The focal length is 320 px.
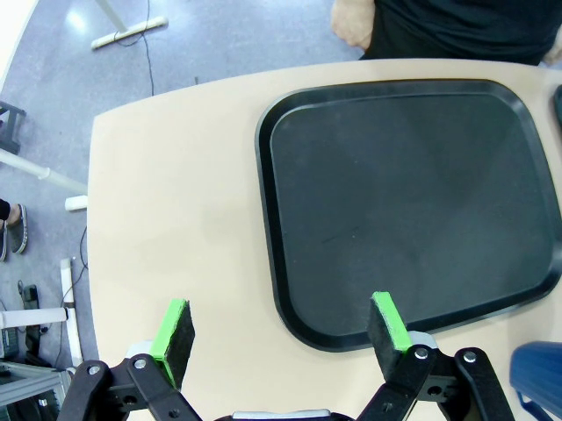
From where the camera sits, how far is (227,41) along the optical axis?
136.9cm

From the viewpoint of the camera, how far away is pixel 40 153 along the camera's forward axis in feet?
4.542

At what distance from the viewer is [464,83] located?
1.021 feet

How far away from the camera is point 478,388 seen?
0.075 m

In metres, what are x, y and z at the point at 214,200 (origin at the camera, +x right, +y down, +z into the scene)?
(-0.067, -0.016, 0.322)

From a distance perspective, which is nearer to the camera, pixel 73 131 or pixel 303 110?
pixel 303 110

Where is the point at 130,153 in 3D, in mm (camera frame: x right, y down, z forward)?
(-176, -74, 341)

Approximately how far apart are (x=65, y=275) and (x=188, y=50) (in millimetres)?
1224

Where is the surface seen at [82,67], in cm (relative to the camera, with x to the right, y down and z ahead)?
(-116.0, -87.6, 146.1)

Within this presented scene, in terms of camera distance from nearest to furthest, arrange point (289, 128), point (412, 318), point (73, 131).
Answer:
point (412, 318) < point (289, 128) < point (73, 131)

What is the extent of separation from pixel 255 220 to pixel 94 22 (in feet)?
6.975

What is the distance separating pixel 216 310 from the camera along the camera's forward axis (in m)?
0.302

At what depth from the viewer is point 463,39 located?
342mm

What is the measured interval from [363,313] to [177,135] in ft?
0.896

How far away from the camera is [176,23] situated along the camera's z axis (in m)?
1.434

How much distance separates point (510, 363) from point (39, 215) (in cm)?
181.3

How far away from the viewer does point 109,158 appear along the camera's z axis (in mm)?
343

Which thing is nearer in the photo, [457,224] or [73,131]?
[457,224]

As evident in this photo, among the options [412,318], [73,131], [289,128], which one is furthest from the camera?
[73,131]

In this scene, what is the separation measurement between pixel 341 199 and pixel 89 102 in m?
1.637

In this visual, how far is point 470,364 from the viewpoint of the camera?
3.34 inches

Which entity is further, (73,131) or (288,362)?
(73,131)

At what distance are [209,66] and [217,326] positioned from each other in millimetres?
1355
